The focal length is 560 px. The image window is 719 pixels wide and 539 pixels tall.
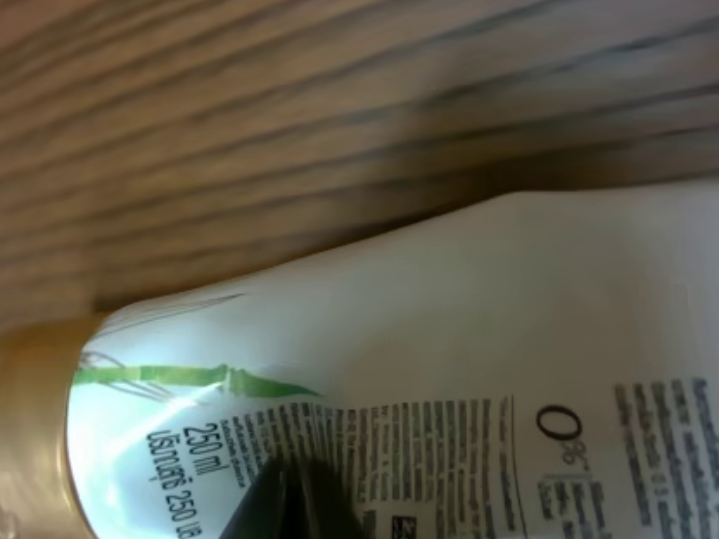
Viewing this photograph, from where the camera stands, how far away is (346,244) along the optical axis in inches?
4.65

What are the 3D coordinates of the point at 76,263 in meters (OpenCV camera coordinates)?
(-0.072, -0.002, 0.136)

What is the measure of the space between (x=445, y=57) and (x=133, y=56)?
0.069m

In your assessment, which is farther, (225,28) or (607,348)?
(225,28)

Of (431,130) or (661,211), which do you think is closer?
(661,211)

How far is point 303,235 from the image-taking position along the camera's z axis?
4.73 inches

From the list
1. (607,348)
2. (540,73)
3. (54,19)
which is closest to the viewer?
(607,348)

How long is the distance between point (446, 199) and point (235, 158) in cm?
4.6

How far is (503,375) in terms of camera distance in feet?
0.279

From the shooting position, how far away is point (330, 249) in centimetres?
11.9

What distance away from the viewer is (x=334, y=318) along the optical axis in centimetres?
9.3

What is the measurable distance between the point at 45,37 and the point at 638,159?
0.131 metres

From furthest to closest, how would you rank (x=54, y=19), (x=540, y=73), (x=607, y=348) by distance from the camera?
(x=54, y=19) > (x=540, y=73) > (x=607, y=348)

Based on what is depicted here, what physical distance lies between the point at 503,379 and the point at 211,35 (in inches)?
3.57

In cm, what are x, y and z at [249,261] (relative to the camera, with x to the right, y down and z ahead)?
(-2.5, -0.2, 12.4)

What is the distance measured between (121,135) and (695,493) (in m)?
0.127

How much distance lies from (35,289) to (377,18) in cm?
10.9

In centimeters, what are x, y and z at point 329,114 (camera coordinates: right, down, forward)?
(-0.6, -3.1, 11.5)

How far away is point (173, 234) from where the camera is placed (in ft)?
0.418

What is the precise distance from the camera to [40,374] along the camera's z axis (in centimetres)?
10.1

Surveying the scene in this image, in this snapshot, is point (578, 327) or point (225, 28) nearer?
point (578, 327)

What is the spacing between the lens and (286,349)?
9.1 centimetres

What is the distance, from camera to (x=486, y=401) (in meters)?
0.085
